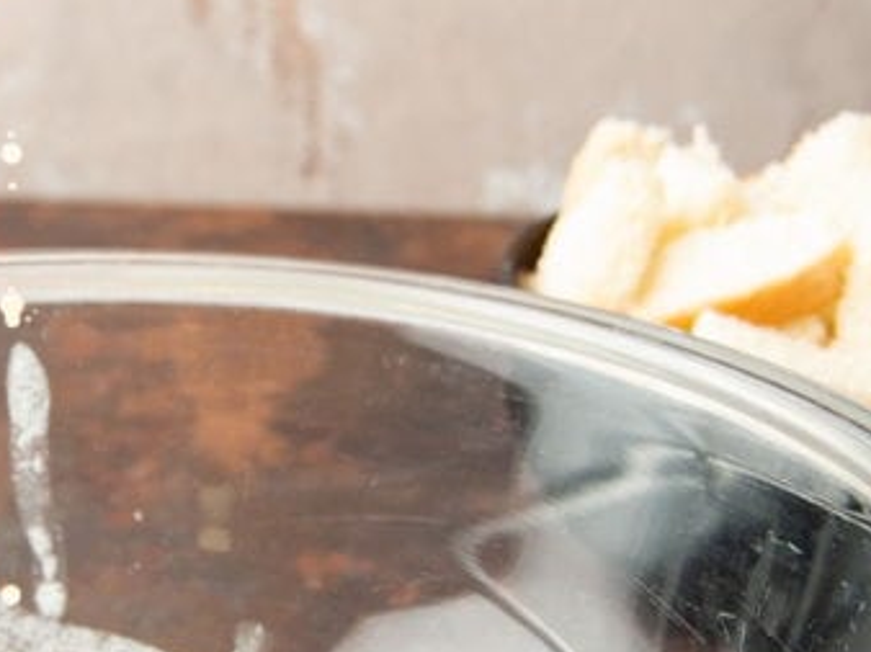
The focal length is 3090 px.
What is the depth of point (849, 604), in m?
0.395
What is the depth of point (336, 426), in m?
0.470
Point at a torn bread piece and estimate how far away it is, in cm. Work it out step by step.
Location: (748, 269)
Endpoints: (640, 292), (846, 253)
Apparent size = sqrt((846 - 640)**2 + (292 - 253)**2) = 210 px
Actual size ~ 3.9 cm
Distance from the camera = focal length * actual size / apparent size = 3090 * 3.9 / 210 = 57.4 cm
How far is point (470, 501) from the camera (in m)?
0.460
